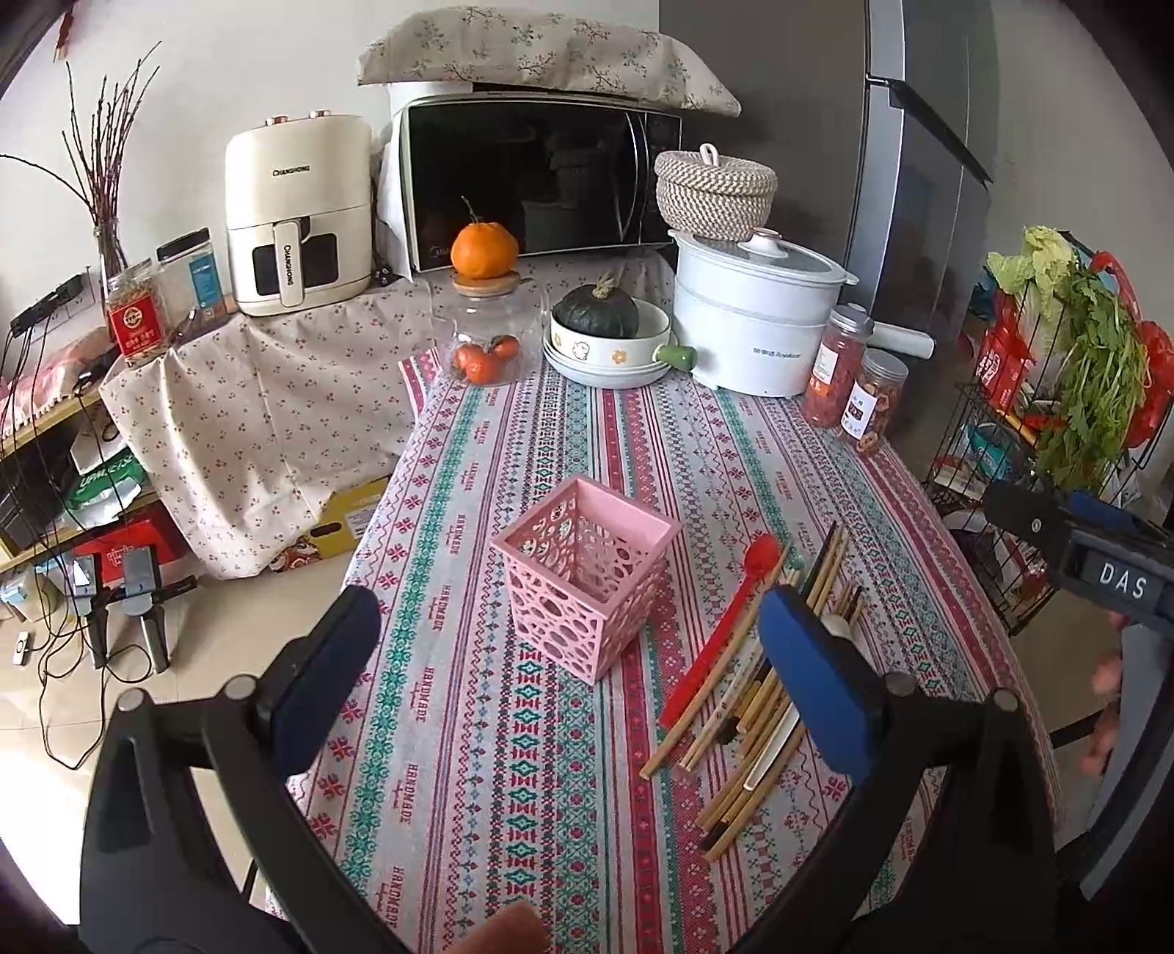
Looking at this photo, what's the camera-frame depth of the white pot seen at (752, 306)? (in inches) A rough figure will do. around 18 inches
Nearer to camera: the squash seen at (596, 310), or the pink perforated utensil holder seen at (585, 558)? the pink perforated utensil holder
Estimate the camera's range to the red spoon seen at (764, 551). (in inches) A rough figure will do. around 14 inches
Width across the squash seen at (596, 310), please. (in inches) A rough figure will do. around 4 inches
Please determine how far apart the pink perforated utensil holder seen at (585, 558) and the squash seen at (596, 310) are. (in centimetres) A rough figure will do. around 31 centimetres
